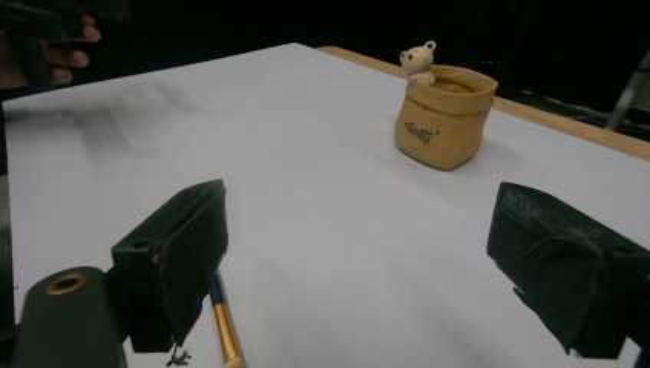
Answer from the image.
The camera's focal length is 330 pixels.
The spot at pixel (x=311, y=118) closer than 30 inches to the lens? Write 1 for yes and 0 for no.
1
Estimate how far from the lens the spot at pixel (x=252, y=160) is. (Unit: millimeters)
Around 337 millimeters.
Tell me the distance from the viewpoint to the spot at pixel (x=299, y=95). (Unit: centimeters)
The spot at pixel (x=299, y=95) sits about 47.3 centimeters away.
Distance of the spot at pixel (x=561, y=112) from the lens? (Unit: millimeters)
It's roughly 1803 millimeters from the lens.
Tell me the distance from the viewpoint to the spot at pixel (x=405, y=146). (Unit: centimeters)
33.3 centimeters from the camera.
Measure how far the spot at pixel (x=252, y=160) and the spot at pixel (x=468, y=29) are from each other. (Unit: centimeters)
Looks like 151.0 centimeters.
